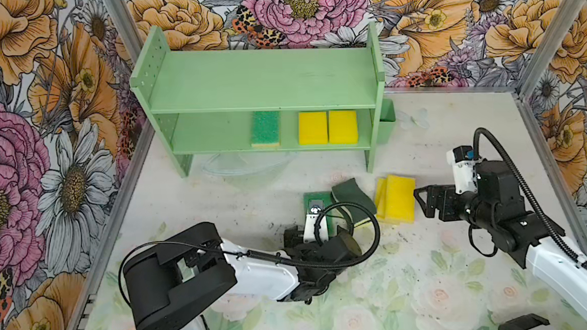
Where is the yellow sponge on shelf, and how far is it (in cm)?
(343, 124), 95.6 cm
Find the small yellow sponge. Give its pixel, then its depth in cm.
(312, 126), 95.1 cm
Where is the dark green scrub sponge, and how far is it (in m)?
(349, 188), 0.962 m
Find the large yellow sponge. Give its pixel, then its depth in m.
(395, 205), 0.916 m
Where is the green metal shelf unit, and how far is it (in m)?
(193, 114), 1.013 m
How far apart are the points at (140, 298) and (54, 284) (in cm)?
50.3
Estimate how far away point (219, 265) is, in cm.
47.0
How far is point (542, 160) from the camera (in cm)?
110.0
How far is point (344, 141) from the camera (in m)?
0.94
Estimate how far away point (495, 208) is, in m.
0.64
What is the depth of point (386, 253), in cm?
89.9
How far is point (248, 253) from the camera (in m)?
0.54
